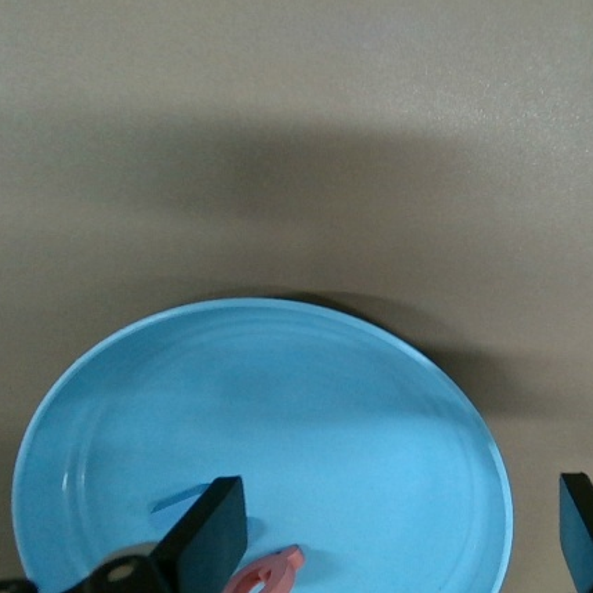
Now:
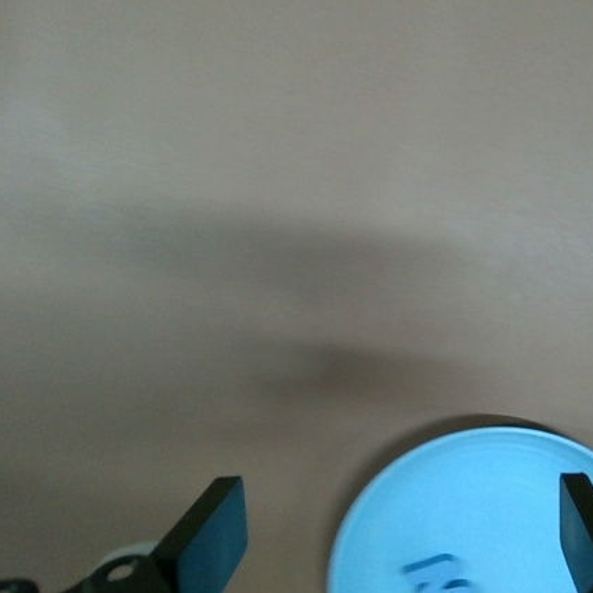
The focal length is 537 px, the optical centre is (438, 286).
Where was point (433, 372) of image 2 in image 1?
[142, 224]
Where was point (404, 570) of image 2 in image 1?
[150, 509]
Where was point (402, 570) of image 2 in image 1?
[148, 509]
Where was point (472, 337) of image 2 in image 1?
[193, 165]
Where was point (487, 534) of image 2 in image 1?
[261, 453]
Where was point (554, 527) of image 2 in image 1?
[357, 438]
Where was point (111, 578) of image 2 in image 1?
on the gripper
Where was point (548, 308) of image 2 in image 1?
[308, 109]
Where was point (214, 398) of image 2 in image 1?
out of view
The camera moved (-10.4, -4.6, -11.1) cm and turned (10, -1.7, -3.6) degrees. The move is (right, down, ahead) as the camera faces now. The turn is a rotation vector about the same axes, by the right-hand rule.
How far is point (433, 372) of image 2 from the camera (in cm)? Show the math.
Same point in image 1: (142, 224)
Lens distortion: small
Corrected for the turn = (142, 224) rotated by (-10, 1.7, 3.6) degrees = (166, 301)
Disparity in x = 166 − 433 = -267 px
Pixels from centre = 166 − 438 = -272 px
Depth = (focal length × move right − pixels from centre × move ahead) / disparity = (537 × (-10.4) − (-272) × (-11.1)) / (-267) = (-5584.8 − 3019.2) / (-267) = -8604 / (-267) = 32.2 cm
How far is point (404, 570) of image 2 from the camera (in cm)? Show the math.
Same point in image 1: (150, 509)
Lens distortion: small
Corrected for the turn = (150, 509) rotated by (-10, 1.7, 3.6) degrees = (128, 603)
Disparity in x = 128 − 404 = -276 px
Pixels from centre = 128 − 438 = -310 px
Depth = (focal length × move right − pixels from centre × move ahead) / disparity = (537 × (-10.4) − (-310) × (-11.1)) / (-276) = (-5584.8 − 3441) / (-276) = -9025.8 / (-276) = 32.7 cm
